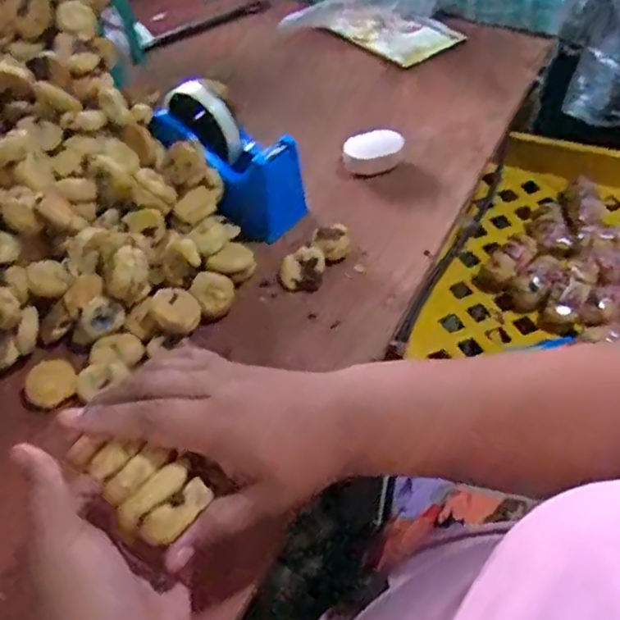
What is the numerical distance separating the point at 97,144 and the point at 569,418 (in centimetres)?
43.9

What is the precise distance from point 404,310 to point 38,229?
0.304 meters

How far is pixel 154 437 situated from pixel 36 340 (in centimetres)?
23.7

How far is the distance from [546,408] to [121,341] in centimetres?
32.1

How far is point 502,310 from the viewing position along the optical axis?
0.783 m

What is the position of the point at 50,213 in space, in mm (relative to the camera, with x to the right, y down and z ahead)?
(-206, -76, 507)

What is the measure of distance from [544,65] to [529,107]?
91mm

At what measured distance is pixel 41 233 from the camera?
0.503m

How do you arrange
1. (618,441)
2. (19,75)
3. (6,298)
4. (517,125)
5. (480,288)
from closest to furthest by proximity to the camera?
(618,441) < (6,298) < (19,75) < (480,288) < (517,125)

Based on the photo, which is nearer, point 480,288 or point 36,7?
point 36,7

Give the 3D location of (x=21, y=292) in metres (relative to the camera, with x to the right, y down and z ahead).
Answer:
(-0.222, -0.014, 0.493)

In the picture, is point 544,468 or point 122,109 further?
point 122,109

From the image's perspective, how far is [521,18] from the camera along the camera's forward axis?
80.5 centimetres

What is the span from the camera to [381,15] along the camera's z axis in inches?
31.90

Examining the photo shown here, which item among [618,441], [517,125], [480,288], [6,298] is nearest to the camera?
[618,441]

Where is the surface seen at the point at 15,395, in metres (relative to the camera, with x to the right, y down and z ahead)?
(-0.227, 0.066, 0.493)

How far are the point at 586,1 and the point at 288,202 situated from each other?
486 mm

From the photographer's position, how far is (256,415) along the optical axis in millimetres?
332

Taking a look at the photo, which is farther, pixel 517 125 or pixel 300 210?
pixel 517 125

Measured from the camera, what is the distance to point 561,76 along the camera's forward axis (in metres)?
0.865

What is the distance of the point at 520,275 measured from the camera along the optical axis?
2.541 feet

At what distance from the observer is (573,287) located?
74.9 cm

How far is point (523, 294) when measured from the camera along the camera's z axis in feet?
2.519
